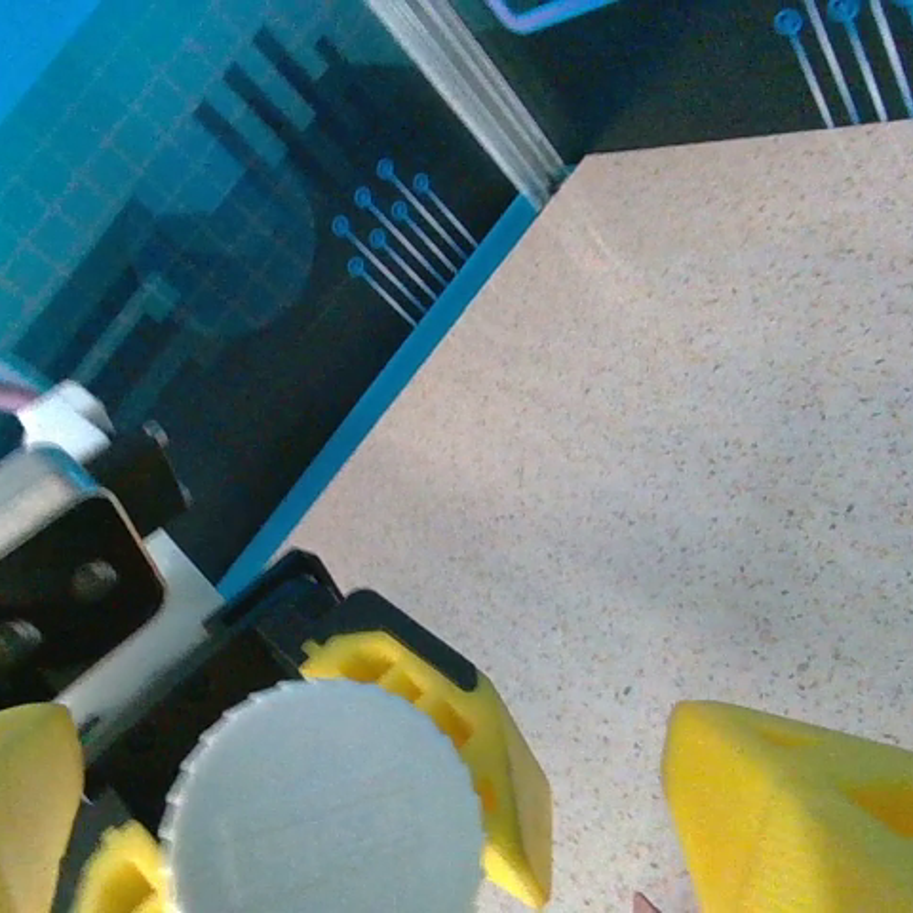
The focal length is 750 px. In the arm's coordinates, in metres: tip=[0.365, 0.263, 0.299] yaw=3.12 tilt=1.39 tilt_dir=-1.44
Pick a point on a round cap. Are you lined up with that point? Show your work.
Round cap: pixel (324, 799)
Where the gripper would land if lowered vertically: (397, 757)
Gap right in the image ≈ -0.009 m
Gap up in the image ≈ -0.004 m
Image right, in the arm's axes = (cos(yaw), sin(yaw)) = (cos(3.12), sin(3.12)) = (-1.000, 0.022)
Image up, in the arm's axes = (-sin(yaw), cos(yaw)) = (-0.022, -1.000)
Move = gap right * image right + gap up * image up = -0.009 * (-1.000, 0.022) + (-0.004) * (-0.022, -1.000) = (0.009, 0.004) m
Target = tip + move = (0.365, 0.263) + (0.009, 0.004) = (0.374, 0.267) m
Length of the move = sqrt(0.009^2 + 0.004^2) = 0.010 m
Lined up (within 0.02 m)? 0.010 < 0.02, so yes
